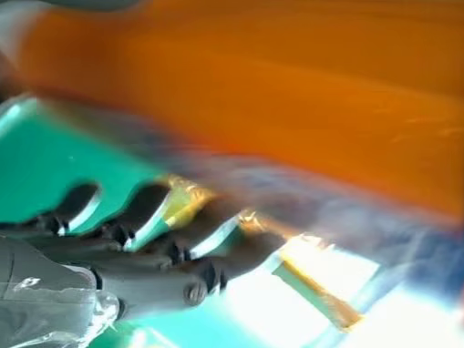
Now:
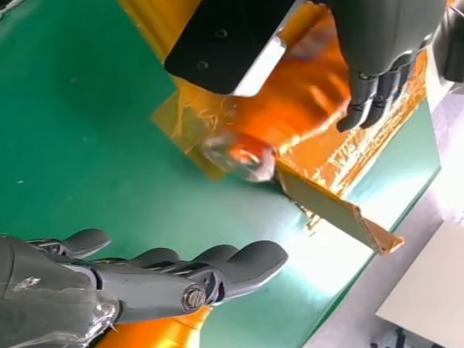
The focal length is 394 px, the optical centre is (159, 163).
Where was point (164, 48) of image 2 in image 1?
hidden
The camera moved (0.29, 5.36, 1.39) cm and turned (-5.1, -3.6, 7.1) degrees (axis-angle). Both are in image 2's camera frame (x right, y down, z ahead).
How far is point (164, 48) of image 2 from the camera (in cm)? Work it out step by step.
In image 1: hidden, so can't triangulate
Estimated depth ≈ 32.1 cm
